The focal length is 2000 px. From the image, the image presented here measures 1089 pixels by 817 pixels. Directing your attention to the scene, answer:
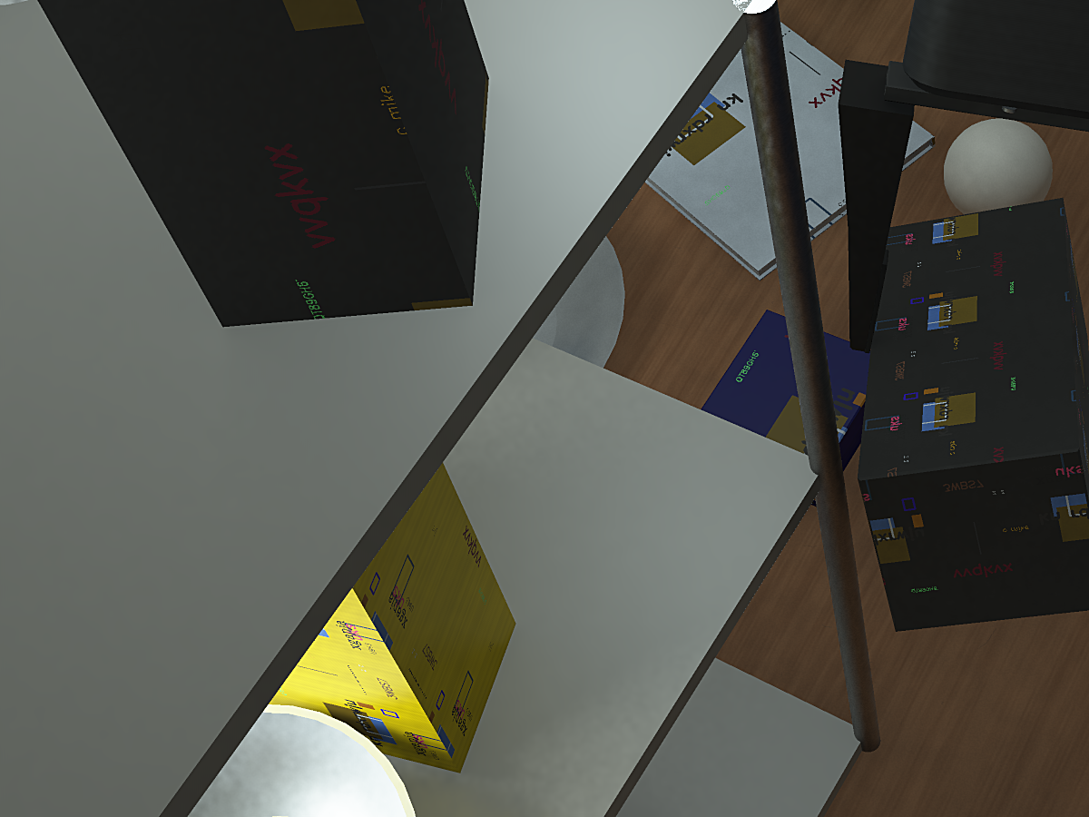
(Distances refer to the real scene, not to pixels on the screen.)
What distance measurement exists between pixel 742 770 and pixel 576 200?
483mm

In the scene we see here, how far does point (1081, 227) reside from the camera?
3.516ft

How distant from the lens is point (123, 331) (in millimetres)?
515

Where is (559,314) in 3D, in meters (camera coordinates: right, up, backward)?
(0.008, 0.052, -1.102)

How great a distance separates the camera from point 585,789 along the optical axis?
68.1 centimetres

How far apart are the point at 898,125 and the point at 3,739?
39.1 centimetres

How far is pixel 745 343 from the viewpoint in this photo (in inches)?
40.83

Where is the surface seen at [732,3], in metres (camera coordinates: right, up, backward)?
(0.050, 0.108, -0.536)

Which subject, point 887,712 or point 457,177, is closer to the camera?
point 457,177

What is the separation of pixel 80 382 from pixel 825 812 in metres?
0.52

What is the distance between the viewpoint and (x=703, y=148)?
3.742ft

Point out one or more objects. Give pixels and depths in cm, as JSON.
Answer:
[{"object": "box", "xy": [979, 420], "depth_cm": 70.1}]

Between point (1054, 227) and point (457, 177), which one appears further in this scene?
point (1054, 227)

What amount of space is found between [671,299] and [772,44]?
0.56 m

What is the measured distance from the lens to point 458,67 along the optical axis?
19.72 inches

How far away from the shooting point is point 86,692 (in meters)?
0.46

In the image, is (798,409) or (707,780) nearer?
(707,780)

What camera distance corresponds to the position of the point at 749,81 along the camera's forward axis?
558 millimetres
